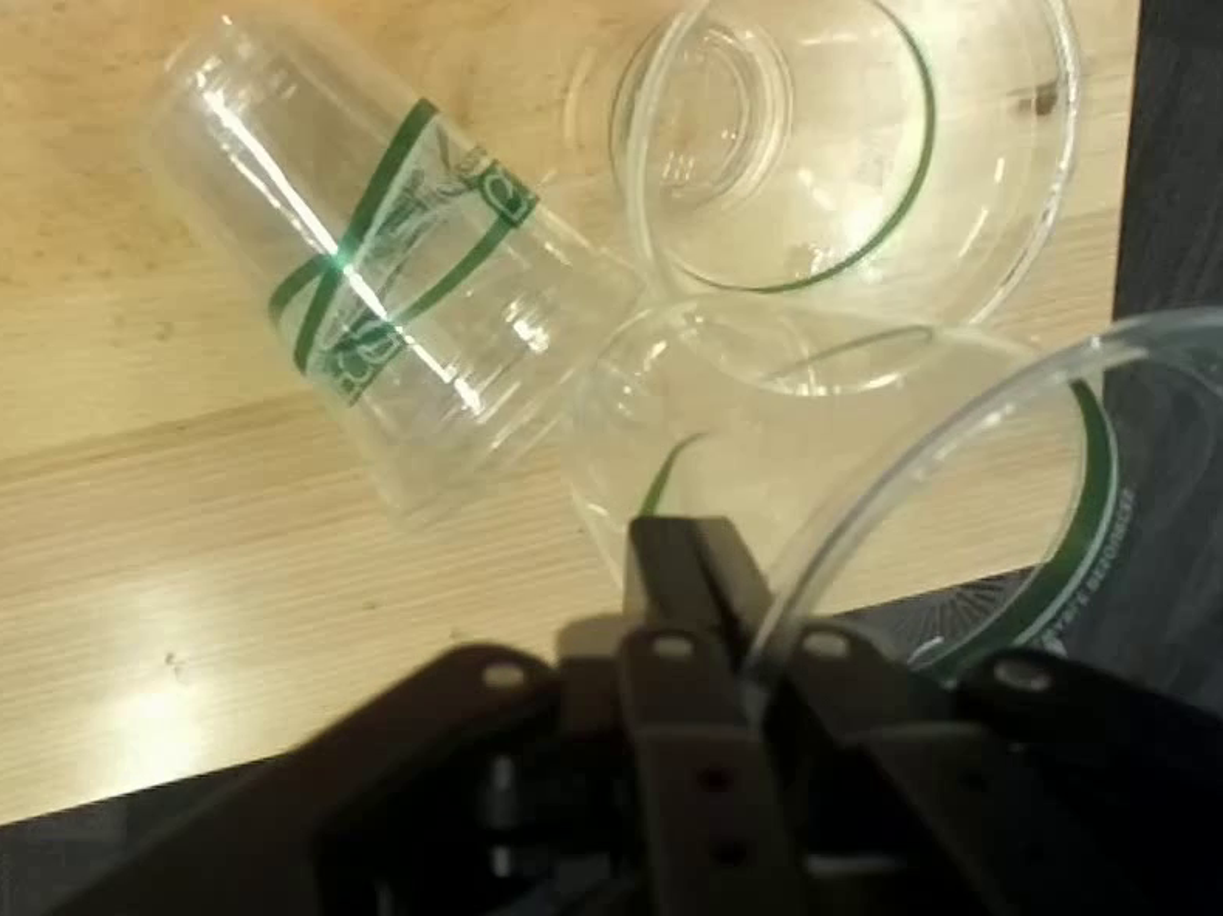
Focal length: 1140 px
- Determine the physical width of the cup at pixel [441, 299]. Answer in metres. Roughly is fine. Tell me briefly.
- 0.08 m wide.
- What is the distance between the camera and the cup at pixel [441, 299]? Answer in metres. Roughly is fine. Tell me briefly.
- Roughly 0.34 m.
- What is the longest dimension of the cup at pixel [441, 299]? Answer in metres. Roughly is fine. Tell me briefly.
- That's around 0.15 m.
